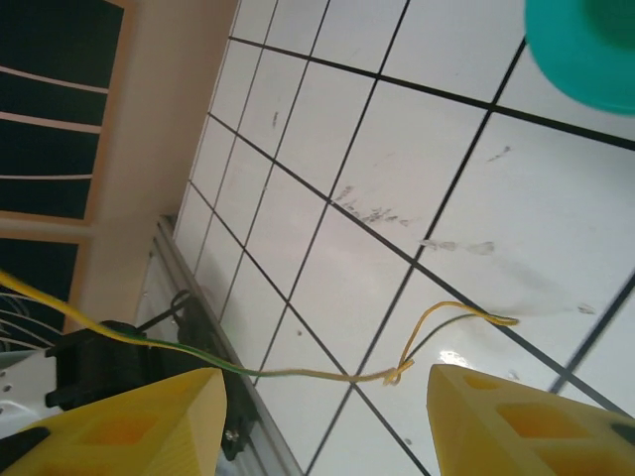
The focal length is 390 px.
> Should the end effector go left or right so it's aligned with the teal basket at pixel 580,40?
Right
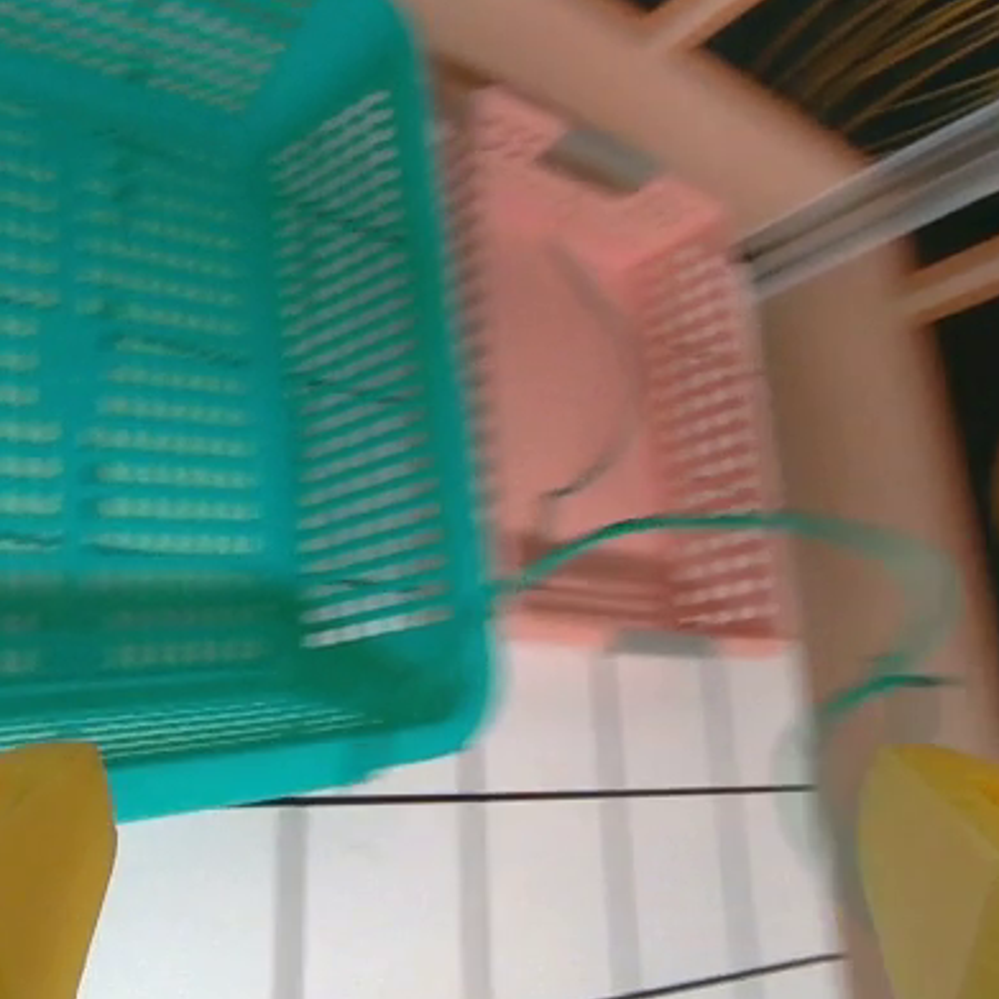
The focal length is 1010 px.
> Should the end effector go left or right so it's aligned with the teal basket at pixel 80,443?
Left
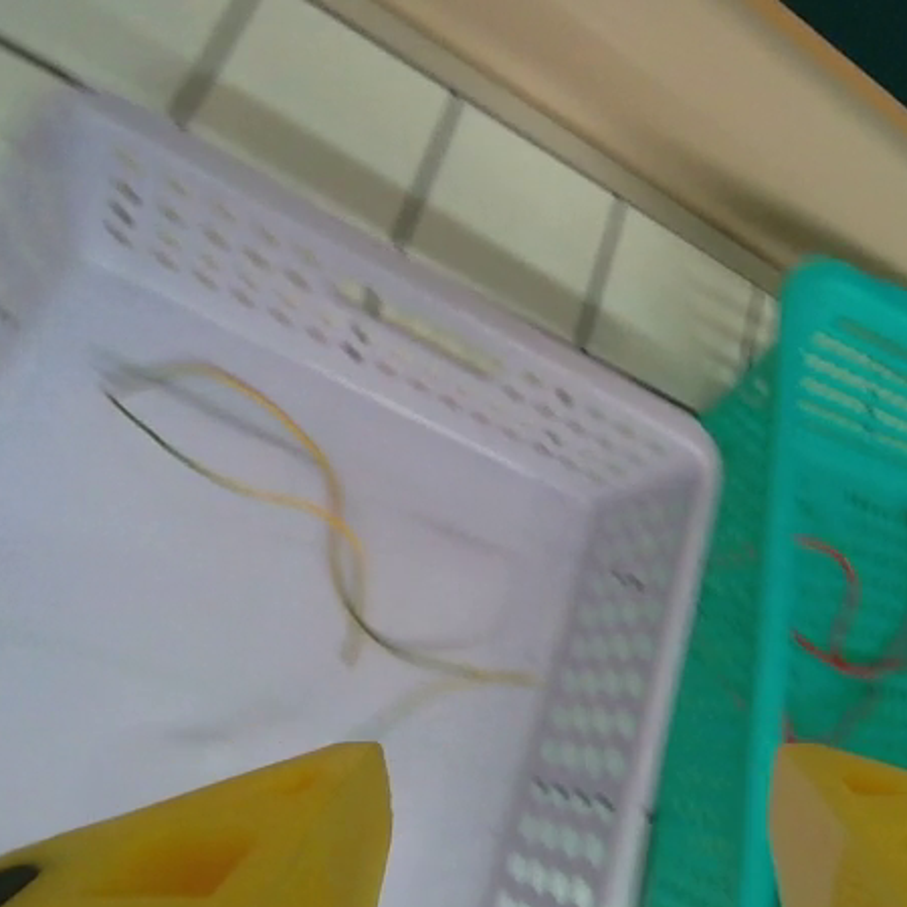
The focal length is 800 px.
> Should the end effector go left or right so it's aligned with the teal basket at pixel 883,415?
Right
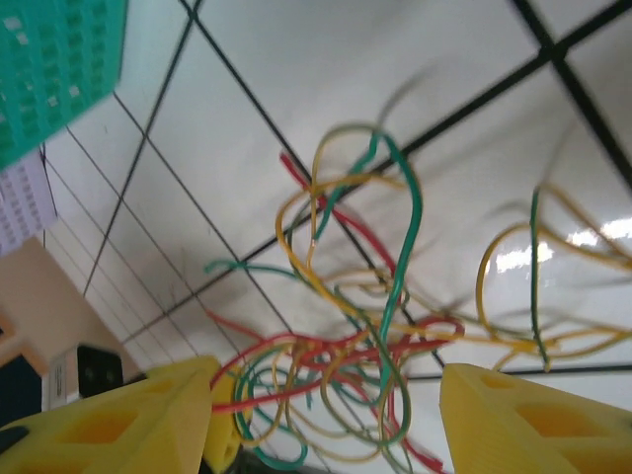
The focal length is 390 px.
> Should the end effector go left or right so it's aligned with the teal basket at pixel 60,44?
Left
